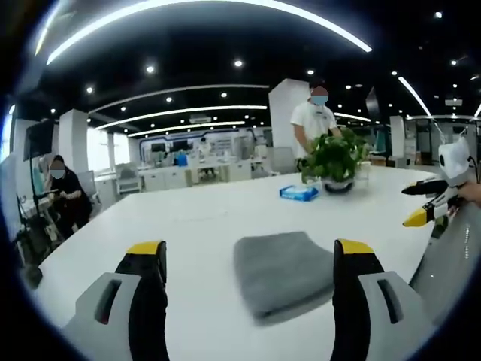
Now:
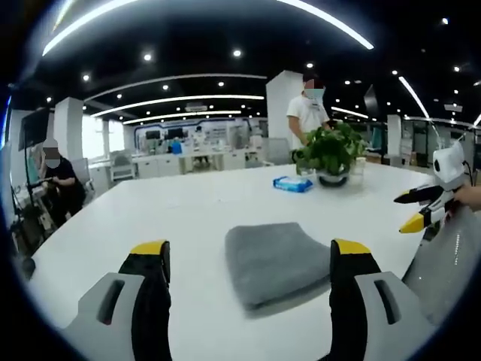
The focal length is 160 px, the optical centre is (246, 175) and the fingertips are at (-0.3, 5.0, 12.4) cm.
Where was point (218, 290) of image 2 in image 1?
[226, 300]
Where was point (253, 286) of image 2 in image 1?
[262, 295]
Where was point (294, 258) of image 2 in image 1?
[302, 266]
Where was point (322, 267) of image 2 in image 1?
[328, 273]
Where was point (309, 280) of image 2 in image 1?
[316, 287]
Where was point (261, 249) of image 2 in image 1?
[268, 259]
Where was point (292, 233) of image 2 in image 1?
[299, 242]
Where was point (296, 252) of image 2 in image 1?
[303, 260]
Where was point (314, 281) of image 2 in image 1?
[320, 288]
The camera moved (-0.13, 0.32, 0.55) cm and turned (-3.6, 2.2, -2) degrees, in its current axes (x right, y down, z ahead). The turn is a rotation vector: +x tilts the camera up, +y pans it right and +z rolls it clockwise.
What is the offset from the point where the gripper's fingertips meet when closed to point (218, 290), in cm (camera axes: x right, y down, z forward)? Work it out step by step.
In image 1: (226, 300)
Lens distortion: too large to triangulate
Estimated depth: about 21.0 cm
Right of the camera: about -4.7 cm
Down from the camera: about 19.1 cm
From the fingertips = (right, down, depth) - fingertips = (-4.7, 19.1, 21.0) - (-0.3, 5.0, 12.4) = (-4.4, 14.1, 8.6) cm
Between the fingers? no
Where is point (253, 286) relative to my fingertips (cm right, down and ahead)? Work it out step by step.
In image 1: (262, 295)
Lens distortion: too large to triangulate
Estimated depth: about 19.0 cm
Right of the camera: about 1.0 cm
Down from the camera: about 16.2 cm
From the fingertips = (right, down, depth) - fingertips = (1.0, 16.2, 19.0) - (-0.3, 5.0, 12.4) = (1.3, 11.2, 6.6) cm
Between the fingers? no
